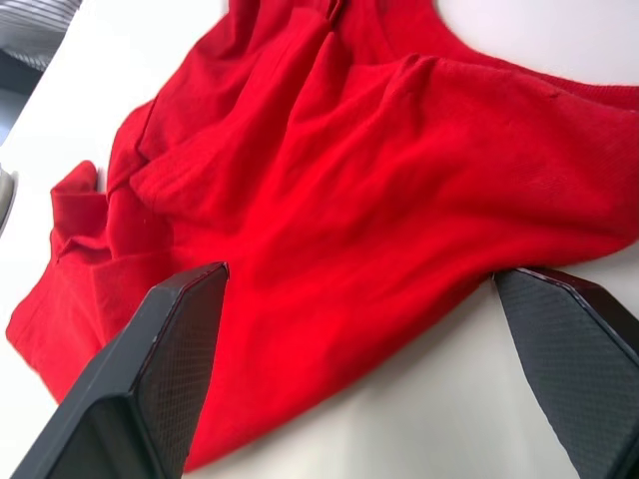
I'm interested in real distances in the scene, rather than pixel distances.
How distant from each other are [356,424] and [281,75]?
0.130 metres

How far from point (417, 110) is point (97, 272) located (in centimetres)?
15.0

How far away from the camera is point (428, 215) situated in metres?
0.105

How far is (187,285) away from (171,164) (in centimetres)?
13.0

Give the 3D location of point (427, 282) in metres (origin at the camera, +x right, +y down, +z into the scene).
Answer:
(0.027, 0.011, 0.099)

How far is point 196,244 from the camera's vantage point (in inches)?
6.59

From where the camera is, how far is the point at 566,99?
87 mm

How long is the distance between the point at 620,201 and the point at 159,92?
0.214 metres

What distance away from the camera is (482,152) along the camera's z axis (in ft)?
0.317

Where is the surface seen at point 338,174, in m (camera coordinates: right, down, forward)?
(0.006, -0.020, 0.123)

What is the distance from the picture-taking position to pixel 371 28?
14.5cm

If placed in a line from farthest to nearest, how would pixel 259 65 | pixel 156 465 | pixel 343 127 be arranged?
1. pixel 259 65
2. pixel 343 127
3. pixel 156 465

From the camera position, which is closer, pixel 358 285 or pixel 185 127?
pixel 358 285

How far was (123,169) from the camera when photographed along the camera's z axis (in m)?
0.211

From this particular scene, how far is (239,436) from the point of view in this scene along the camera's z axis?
116 millimetres

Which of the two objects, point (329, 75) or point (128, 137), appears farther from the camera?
point (128, 137)

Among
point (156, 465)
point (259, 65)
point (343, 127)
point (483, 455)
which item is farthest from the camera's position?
point (259, 65)

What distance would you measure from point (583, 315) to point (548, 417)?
26 millimetres

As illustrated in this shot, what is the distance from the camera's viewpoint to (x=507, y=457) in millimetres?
89

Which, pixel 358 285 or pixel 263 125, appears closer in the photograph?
pixel 358 285

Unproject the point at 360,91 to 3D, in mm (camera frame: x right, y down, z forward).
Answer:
(14, -50, 132)

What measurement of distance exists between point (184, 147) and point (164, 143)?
0.022m

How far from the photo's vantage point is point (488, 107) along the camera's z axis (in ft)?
0.326
